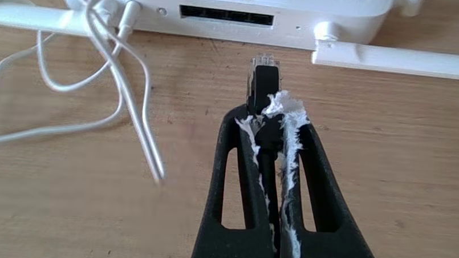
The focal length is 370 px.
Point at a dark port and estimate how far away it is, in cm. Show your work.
Position in the image: (190, 11)
Edge pixels: (179, 10), (273, 20)
Apparent size = sqrt((273 - 179)^2 + (20 - 10)^2) = 95 px
True size ≈ 5.5 cm
Depth = focal length * true size / apparent size = 370 * 5.5 / 95 = 21.4 cm
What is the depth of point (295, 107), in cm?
10.6
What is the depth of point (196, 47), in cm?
23.3
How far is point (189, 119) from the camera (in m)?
0.212
